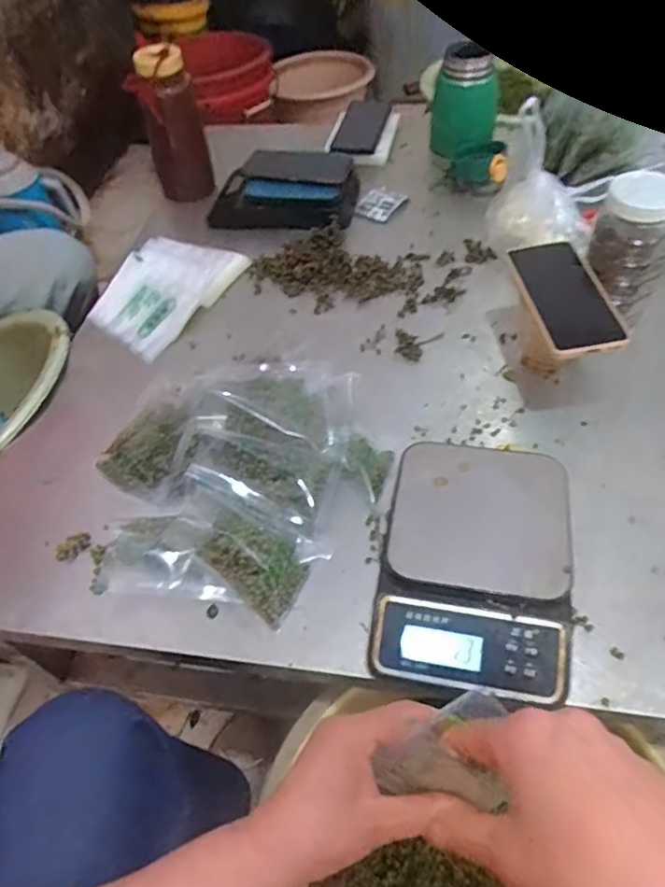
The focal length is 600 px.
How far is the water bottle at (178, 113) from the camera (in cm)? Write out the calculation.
Endpoints: (154, 43), (191, 203)
True span ≈ 26.7 cm
Span in the image = √((191 - 154)² + (203 - 43)²) = 164 px
Depth = focal length · true span / span in the image = 600 · 26.7 / 164 = 97.7 cm
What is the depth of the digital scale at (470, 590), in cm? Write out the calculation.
Endpoints: (462, 445), (462, 691)
True span ≈ 20.9 cm
Span in the image = 691 - 445 = 246 px
Depth = focal length · true span / span in the image = 600 · 20.9 / 246 = 51.0 cm
